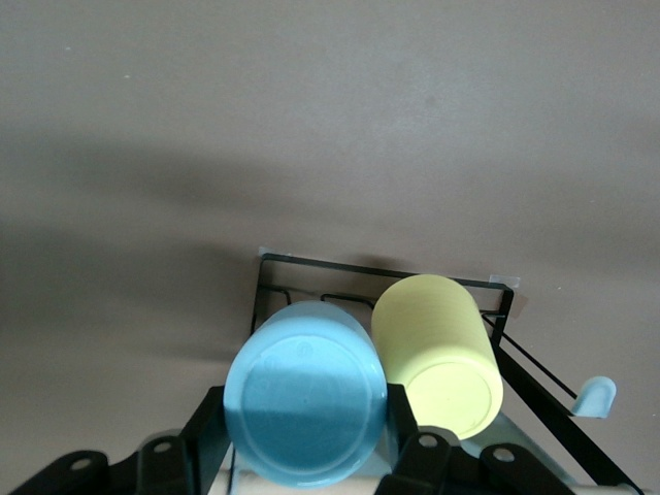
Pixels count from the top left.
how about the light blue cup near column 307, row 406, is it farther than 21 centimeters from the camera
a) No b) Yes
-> a) No
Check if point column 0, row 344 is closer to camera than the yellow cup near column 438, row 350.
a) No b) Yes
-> a) No
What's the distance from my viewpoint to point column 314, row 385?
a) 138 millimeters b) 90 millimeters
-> a) 138 millimeters
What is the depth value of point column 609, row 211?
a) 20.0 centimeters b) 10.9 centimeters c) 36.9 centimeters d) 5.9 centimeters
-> c) 36.9 centimeters
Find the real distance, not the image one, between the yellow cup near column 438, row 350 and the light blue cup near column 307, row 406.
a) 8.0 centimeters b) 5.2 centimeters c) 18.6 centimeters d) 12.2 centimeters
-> a) 8.0 centimeters
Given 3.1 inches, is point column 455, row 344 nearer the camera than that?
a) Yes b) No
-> b) No
